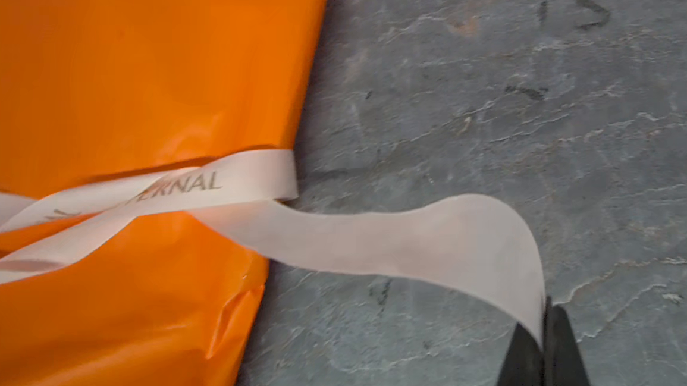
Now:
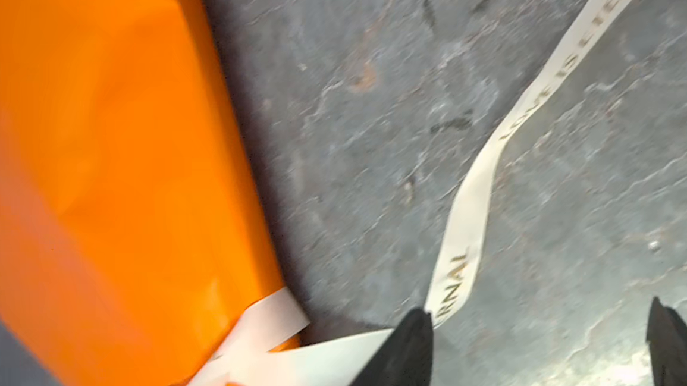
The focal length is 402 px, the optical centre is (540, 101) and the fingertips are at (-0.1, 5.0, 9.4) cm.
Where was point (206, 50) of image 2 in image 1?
out of view
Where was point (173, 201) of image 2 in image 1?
[242, 22]
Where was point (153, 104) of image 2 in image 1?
out of view
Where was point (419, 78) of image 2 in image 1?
[513, 48]
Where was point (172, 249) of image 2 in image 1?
[206, 61]
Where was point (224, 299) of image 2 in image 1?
[222, 132]
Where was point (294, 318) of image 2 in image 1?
[286, 184]
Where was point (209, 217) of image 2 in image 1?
[271, 53]
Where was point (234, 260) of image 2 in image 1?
[267, 104]
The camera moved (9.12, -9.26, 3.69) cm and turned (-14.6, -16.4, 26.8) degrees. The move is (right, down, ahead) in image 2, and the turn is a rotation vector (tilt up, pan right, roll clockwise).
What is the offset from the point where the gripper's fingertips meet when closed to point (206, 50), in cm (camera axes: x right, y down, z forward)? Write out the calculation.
Match in image 1: out of view, so can't triangulate
Estimated depth ≈ 24.1 cm
Right of the camera ≈ -20.1 cm
Down from the camera ≈ -2.9 cm
From the fingertips = (right, down, depth) - fingertips = (-20.1, -2.9, 24.1) - (-0.1, 5.0, 9.4) = (-20.0, -7.9, 14.7) cm
Would closing now pinch that exact spot? no
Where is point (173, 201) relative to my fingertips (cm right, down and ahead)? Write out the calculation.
Match in image 1: (242, 22)
Lens distortion: small
Corrected for the turn = (242, 22) rotated by (14.6, 16.4, -26.8) degrees = (358, 39)
Disparity in x = 358 - 173 = 185 px
Pixels from centre = 358 - 540 = -182 px
Depth = (focal length * move right - pixels from centre * move ahead) / disparity = (402 * 9.12 - (-182) * 3.69) / 185 = (3666.24 - (-671.58)) / 185 = 4337.82 / 185 = 23.4 cm
Right of the camera ≈ -21.4 cm
Down from the camera ≈ 5.5 cm
From the fingertips = (right, down, depth) - fingertips = (-21.4, 5.5, 23.4) - (-0.1, 5.0, 9.4) = (-21.3, 0.5, 14.0) cm
Would closing now pinch that exact spot? no
